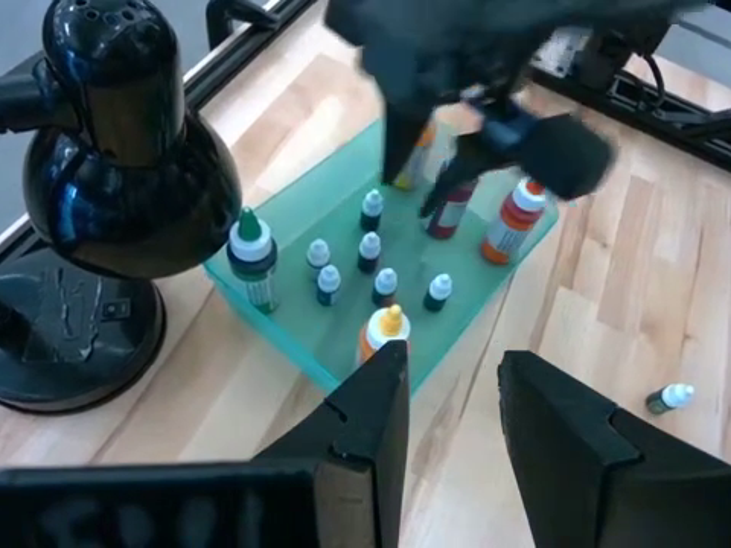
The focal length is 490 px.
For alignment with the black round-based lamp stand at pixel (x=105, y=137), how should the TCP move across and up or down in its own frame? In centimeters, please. left 16.8, up 3.8
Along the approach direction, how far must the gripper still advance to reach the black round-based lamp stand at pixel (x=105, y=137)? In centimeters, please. 16.0
